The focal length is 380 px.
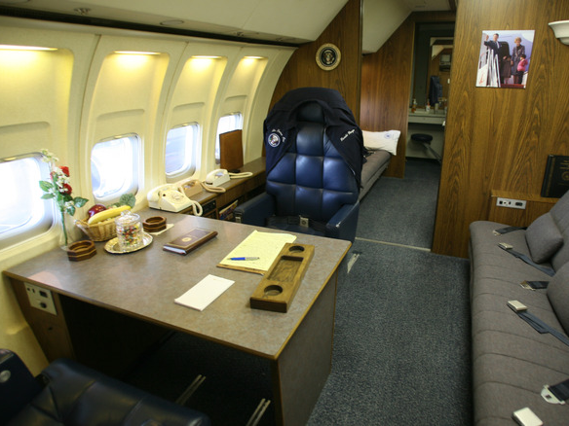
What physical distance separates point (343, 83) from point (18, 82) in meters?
3.15

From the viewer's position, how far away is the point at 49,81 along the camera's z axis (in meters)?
2.16

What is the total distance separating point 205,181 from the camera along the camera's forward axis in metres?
3.55

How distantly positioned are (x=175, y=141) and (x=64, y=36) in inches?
70.7

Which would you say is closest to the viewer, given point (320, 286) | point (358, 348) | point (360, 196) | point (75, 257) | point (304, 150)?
point (320, 286)

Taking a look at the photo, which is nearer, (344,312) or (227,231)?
(227,231)

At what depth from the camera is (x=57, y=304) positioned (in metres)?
2.02

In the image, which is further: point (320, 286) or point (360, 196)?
point (360, 196)

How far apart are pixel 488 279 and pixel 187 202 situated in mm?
2281

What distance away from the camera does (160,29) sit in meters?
2.41

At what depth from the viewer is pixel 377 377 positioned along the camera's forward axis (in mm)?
2346

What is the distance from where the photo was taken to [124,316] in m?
2.45

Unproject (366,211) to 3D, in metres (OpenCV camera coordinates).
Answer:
(1.15, -0.02, 5.12)

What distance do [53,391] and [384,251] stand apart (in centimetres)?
308

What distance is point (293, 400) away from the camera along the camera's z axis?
180 centimetres

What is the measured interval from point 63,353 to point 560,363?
263cm

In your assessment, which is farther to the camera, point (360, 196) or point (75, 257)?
point (360, 196)

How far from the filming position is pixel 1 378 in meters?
1.65

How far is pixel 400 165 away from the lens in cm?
650

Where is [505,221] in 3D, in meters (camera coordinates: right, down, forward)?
(2.03, 0.08, 3.30)

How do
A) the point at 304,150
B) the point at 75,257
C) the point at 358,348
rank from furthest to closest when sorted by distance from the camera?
the point at 304,150 → the point at 358,348 → the point at 75,257

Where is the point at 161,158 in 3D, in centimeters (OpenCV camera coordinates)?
(-102, -46, 322)

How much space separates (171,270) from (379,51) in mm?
5591
